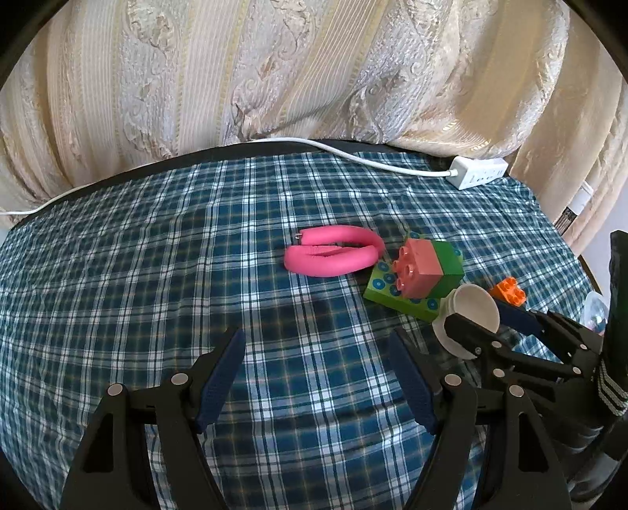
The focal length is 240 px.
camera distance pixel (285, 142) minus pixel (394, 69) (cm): 13
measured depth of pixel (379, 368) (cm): 15
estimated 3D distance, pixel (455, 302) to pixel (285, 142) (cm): 30
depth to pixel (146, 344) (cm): 14
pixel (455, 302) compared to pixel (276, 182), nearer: pixel (455, 302)
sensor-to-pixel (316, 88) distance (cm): 24
